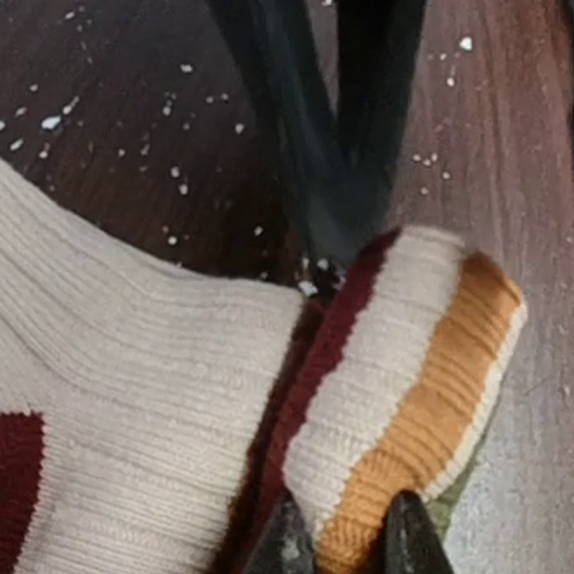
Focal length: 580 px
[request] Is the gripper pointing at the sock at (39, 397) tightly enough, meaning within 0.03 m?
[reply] Nope.
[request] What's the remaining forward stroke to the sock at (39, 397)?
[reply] ~0.013 m.
